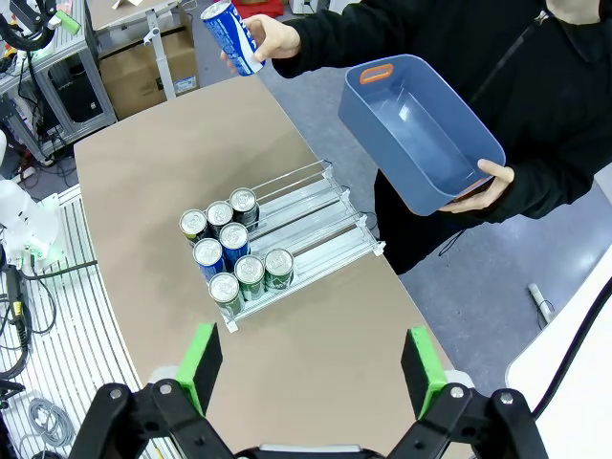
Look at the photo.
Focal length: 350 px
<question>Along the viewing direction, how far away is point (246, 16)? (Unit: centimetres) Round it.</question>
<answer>237</answer>
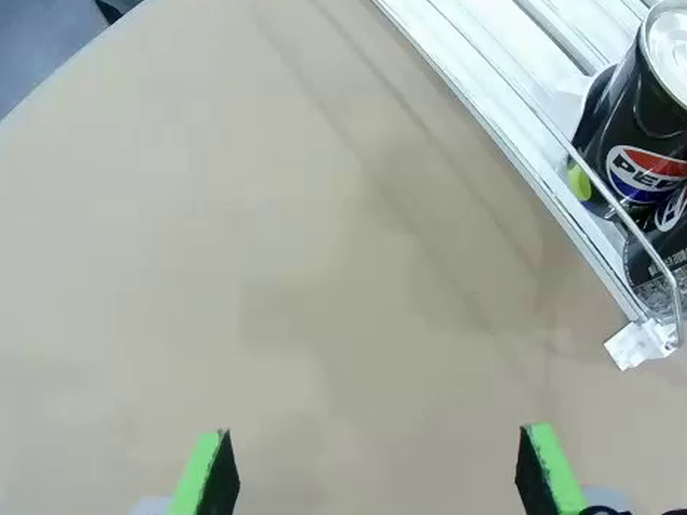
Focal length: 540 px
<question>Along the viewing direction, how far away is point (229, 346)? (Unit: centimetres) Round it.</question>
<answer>27</answer>
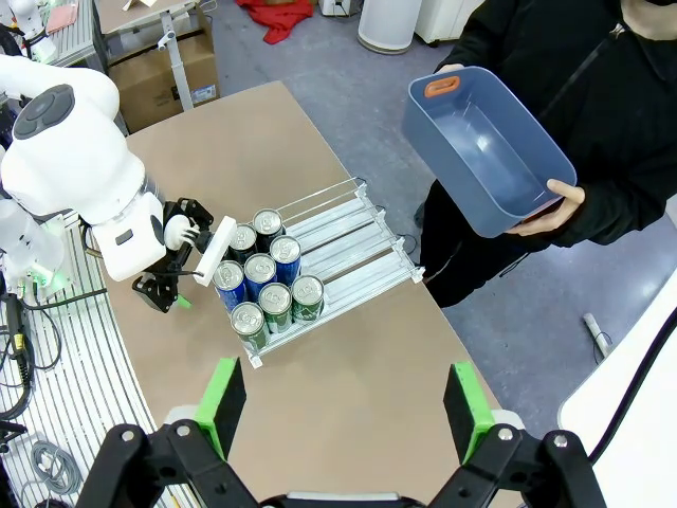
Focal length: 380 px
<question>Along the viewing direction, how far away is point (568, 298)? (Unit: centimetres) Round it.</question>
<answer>183</answer>
